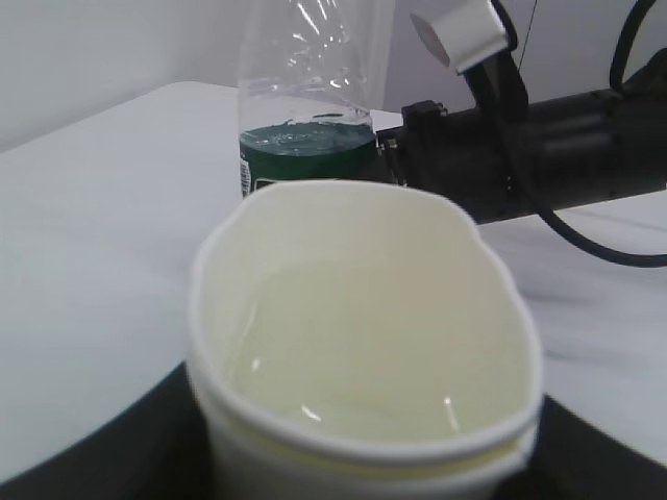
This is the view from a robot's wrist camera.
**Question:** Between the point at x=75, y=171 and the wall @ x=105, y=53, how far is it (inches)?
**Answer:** About 6.9in, straight-line.

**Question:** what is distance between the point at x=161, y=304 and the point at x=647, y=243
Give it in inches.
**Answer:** About 12.9in, straight-line.

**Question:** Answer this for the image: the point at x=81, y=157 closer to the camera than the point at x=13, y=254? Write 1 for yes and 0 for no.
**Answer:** 0

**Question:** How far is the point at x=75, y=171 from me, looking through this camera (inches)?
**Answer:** I'd estimate 15.9in.

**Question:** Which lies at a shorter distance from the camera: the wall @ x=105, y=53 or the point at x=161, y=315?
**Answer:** The point at x=161, y=315 is nearer the lens.

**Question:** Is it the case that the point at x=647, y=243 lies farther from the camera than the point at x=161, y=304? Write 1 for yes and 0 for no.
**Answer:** 1

